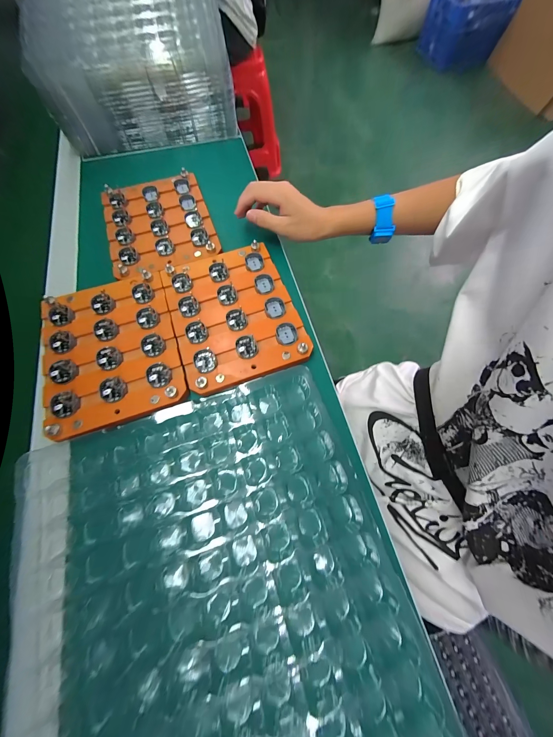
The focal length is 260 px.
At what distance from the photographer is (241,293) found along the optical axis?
339mm

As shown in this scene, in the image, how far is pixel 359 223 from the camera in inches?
14.02

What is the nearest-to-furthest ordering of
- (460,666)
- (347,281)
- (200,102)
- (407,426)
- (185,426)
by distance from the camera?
(185,426) < (407,426) < (200,102) < (460,666) < (347,281)

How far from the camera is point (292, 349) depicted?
0.31 meters

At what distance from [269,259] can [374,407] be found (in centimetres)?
26.9

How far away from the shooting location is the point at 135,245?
0.37m

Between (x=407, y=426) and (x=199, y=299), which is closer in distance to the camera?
(x=199, y=299)

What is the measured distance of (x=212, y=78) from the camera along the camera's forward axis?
0.41 metres

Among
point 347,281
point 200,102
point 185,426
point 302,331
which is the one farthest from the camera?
point 347,281

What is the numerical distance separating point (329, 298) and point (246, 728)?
46.41 inches

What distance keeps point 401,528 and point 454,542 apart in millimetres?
58

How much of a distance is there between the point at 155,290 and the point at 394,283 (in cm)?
108.0

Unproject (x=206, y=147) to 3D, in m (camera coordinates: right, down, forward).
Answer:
(-0.135, -0.426, 0.503)

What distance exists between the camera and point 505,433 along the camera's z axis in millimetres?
227

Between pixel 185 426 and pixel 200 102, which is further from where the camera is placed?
pixel 200 102

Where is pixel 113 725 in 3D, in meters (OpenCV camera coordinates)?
(-0.126, 0.275, 0.201)

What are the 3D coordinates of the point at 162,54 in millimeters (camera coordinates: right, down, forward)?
(-173, -475, 395)

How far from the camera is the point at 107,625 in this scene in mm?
221

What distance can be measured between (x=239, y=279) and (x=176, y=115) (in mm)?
353

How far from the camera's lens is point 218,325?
1.054 feet

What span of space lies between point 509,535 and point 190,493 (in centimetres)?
32.4

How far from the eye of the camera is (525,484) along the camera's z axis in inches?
9.30
